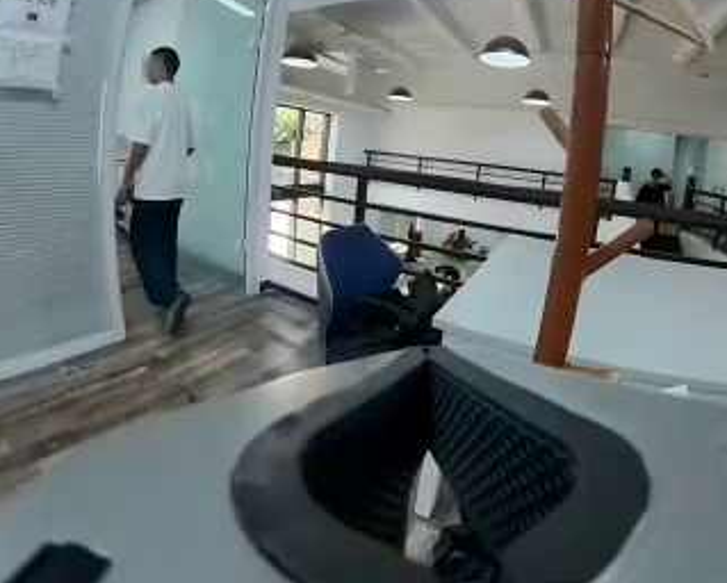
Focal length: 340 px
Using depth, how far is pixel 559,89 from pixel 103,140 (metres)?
6.248 m
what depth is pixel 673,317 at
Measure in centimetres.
74.7 cm
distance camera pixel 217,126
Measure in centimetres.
223.2 cm
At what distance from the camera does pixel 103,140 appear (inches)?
55.9 in
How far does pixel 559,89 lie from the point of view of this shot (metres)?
4.575 m
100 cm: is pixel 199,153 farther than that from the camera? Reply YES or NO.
YES
